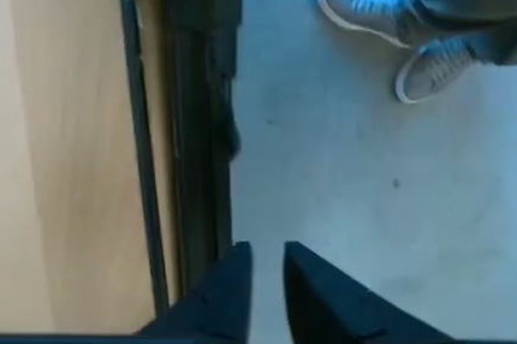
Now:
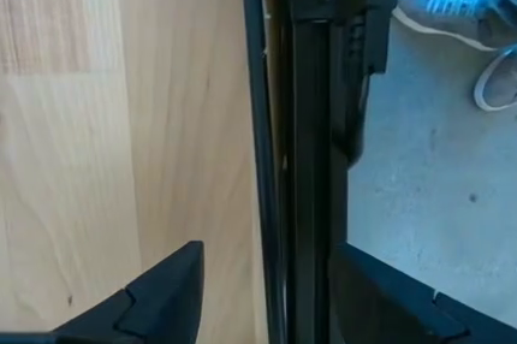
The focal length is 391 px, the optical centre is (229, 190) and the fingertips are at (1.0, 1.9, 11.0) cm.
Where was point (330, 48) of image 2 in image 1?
[205, 54]
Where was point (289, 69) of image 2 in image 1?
[174, 71]
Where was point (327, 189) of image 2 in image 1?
[209, 180]
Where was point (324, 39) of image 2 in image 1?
[202, 45]
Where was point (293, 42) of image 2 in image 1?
[177, 47]
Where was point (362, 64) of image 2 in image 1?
[217, 72]
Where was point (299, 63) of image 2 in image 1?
[179, 68]
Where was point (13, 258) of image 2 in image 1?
out of view
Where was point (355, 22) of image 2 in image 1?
[213, 34]
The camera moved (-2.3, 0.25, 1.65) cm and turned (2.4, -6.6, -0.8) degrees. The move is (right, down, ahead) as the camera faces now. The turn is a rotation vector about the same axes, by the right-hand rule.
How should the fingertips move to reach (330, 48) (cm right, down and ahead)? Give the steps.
Same point in image 1: (205, 54)
Lens distortion: small
Without the rotation = (205, 54) rotated by (-2.4, 6.6, 0.8) degrees = (252, 72)
Shift in x = 252 − 330 = -78 px
Pixels from centre = 252 − 229 = 23 px
Depth = (focal length × move right − pixels from centre × move ahead) ÷ shift = (391 × (-2.3) − 23 × 1.65) ÷ (-78) = (-899.3 − 37.95) ÷ (-78) = -937.25 ÷ (-78) = 12.0 cm
Right of the camera = (x − centre x) × depth ÷ focal length = (330 − 229) × 12.0 ÷ 391 = 3.1 cm
Down from the camera = (y − centre y) × depth ÷ focal length = (48 − 190) × 12.0 ÷ 391 = -4.4 cm
From the fingertips = (right, down, depth) − fingertips = (3.1, -4.4, 12.0) − (1.0, 1.9, 11.0) = (2.1, -6.3, 1.0) cm
Between the fingers? no
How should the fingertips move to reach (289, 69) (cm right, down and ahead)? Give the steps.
Same point in image 1: (174, 71)
Lens distortion: small
Without the rotation = (174, 71) rotated by (-2.4, 6.6, 0.8) degrees = (221, 89)
Shift in x = 221 − 289 = -68 px
Pixels from centre = 221 − 229 = -8 px
Depth = (focal length × move right − pixels from centre × move ahead) ÷ shift = (391 × (-2.3) − (-8) × 1.65) ÷ (-68) = (-899.3 − (-13.2)) ÷ (-68) = -886.1 ÷ (-68) = 13.0 cm
Right of the camera = (x − centre x) × depth ÷ focal length = (289 − 229) × 13.0 ÷ 391 = 2.0 cm
Down from the camera = (y − centre y) × depth ÷ focal length = (69 − 190) × 13.0 ÷ 391 = -4.0 cm
From the fingertips = (right, down, depth) − fingertips = (2.0, -4.0, 13.0) − (1.0, 1.9, 11.0) = (1.0, -5.9, 2.0) cm
Between the fingers? no
